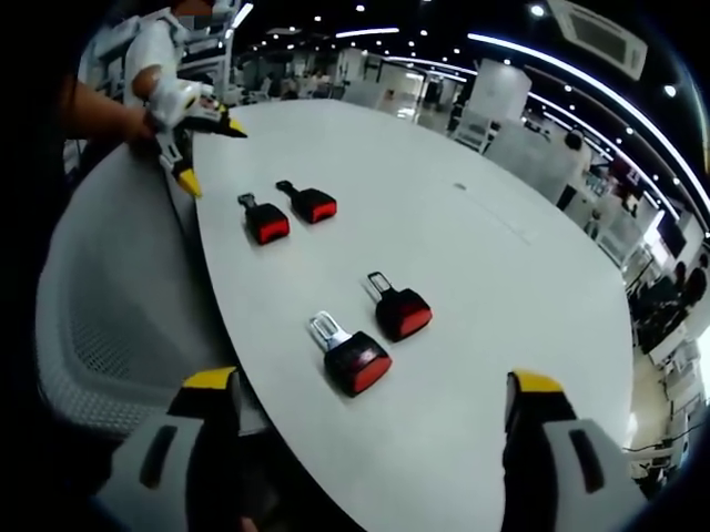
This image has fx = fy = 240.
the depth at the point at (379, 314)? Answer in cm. 25.0 centimetres
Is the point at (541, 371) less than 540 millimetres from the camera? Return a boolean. true
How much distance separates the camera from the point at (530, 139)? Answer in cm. 81.2 centimetres
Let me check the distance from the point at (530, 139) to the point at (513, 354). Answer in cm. 116.6 centimetres
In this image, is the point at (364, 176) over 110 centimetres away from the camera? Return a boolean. false
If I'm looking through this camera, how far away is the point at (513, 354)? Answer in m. 0.248 metres
